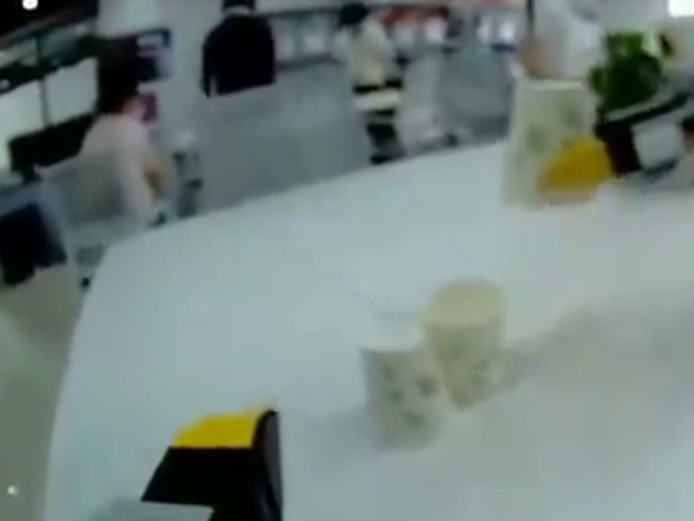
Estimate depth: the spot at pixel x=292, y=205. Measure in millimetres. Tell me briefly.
About 974 mm.

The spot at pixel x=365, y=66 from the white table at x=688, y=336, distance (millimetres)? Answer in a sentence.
The distance is about 4033 mm.

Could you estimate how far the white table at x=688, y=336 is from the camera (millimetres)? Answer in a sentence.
I'd estimate 334 mm.

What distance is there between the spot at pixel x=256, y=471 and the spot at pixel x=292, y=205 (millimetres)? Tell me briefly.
Estimated: 902 mm.

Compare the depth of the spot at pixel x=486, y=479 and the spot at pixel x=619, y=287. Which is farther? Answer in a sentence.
That's the spot at pixel x=619, y=287.

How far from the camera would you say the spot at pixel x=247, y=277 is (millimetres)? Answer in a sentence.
I'd estimate 677 mm.

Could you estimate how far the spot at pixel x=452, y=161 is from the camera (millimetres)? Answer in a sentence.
I'd estimate 1108 mm.

